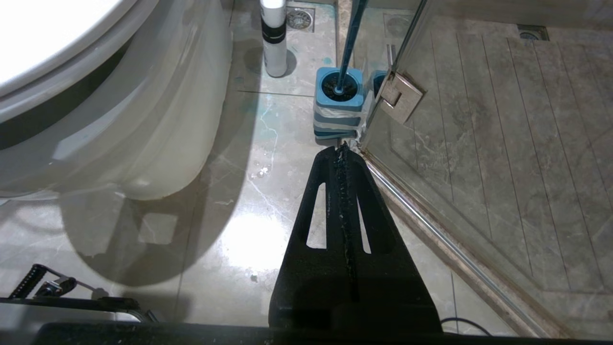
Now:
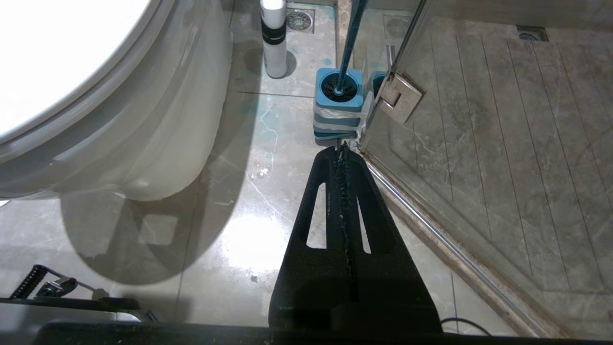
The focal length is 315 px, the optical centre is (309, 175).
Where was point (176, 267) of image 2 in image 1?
[176, 267]
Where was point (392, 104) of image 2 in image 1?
[393, 104]
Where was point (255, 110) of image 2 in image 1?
[256, 109]
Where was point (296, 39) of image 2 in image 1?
[296, 38]
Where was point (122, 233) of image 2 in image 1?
[121, 232]
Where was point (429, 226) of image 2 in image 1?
[429, 226]
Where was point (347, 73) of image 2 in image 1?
[348, 72]
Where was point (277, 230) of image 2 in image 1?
[277, 230]
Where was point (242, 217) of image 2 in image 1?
[241, 217]
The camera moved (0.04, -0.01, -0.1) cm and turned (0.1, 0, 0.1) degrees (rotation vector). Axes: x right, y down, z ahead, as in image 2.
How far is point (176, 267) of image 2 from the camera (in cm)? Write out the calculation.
Same point in image 1: (176, 267)
Lens distortion: small
Corrected for the turn = (176, 267) rotated by (-0.1, 0, -0.1) degrees = (176, 268)
Disparity in y = 268 - 267 = 1 px, too small to triangulate
Depth by eye ≈ 66.9 cm
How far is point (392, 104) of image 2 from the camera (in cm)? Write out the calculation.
Same point in image 1: (393, 104)
Lens distortion: small
Corrected for the turn = (393, 104) rotated by (-0.1, 0, -0.1) degrees = (393, 104)
Disparity in x = 393 - 392 = 1 px, too small to triangulate
Depth by eye ≈ 52.9 cm
